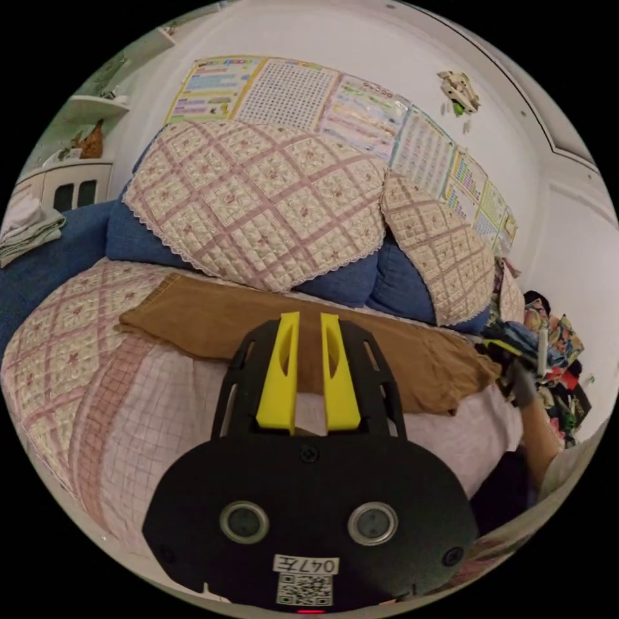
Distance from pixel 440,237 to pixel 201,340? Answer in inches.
roughly 55.5 inches
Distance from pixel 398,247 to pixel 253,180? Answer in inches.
roughly 34.2 inches
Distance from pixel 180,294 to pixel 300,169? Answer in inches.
roughly 30.4 inches
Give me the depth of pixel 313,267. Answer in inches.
roughly 32.1 inches
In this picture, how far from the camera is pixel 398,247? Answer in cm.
roughly 98.0 centimetres
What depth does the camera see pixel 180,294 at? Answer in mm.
roughly 581 millimetres
